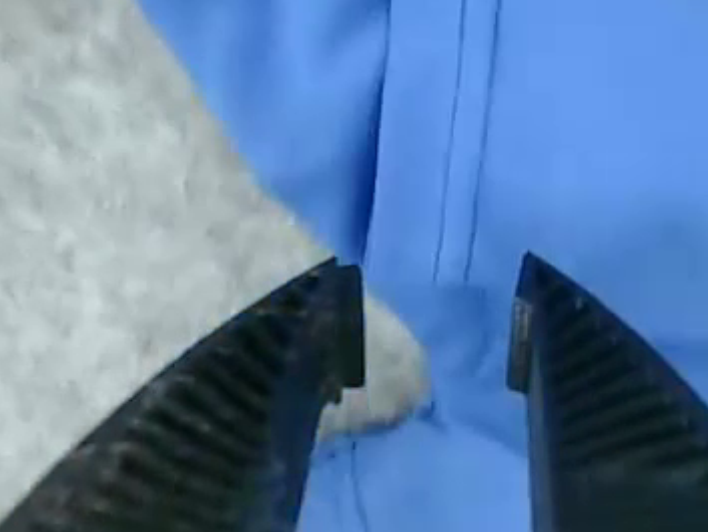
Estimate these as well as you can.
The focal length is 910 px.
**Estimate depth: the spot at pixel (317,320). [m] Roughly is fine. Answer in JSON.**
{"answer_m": 0.13}

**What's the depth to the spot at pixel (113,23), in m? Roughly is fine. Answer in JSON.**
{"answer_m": 0.16}

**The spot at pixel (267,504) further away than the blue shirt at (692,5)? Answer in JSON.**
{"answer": false}

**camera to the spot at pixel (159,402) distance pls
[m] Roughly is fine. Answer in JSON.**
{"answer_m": 0.11}

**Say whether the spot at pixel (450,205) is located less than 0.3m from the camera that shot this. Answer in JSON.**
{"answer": true}

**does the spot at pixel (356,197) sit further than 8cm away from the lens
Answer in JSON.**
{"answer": true}

